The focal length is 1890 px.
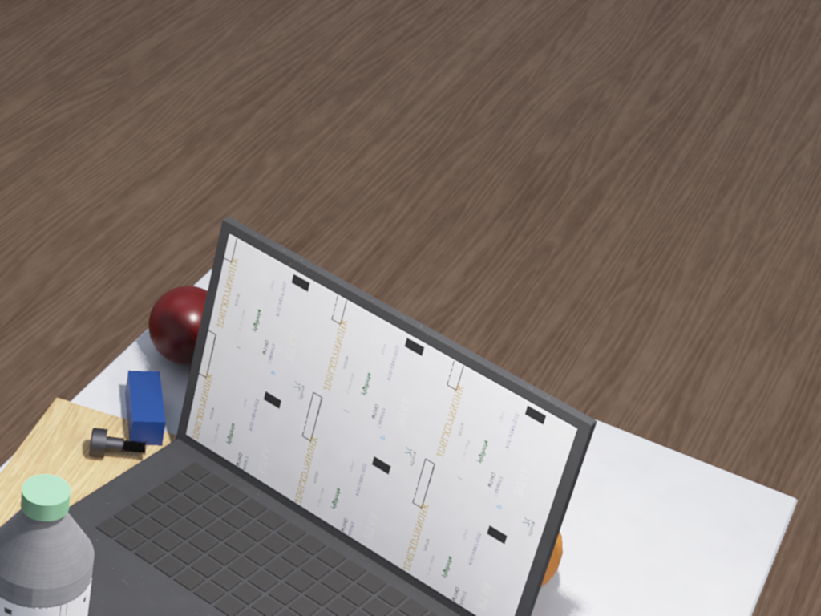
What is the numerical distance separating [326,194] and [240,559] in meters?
1.74

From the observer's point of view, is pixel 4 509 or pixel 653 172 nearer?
pixel 4 509

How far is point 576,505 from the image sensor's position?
1.53 metres

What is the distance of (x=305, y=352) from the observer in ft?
4.56

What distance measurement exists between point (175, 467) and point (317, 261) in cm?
146.5

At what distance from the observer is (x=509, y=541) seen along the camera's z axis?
4.375ft

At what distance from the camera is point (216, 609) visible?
133.9cm

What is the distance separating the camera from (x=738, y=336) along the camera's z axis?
2951mm

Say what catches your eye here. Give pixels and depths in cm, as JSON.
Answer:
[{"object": "block", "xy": [145, 407], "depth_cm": 149.6}]

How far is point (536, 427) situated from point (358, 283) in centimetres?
160.1

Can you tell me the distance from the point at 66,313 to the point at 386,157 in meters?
0.75

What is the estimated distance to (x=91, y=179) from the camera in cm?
298.9

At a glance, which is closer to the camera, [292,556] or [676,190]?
[292,556]

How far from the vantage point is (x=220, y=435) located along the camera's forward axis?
57.54 inches

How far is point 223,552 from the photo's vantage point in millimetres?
1388

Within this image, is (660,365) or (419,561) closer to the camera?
(419,561)

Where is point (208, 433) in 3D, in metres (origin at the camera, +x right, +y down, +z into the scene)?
(-0.157, 0.097, 1.468)

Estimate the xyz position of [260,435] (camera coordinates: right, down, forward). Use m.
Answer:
(-0.114, 0.097, 1.437)
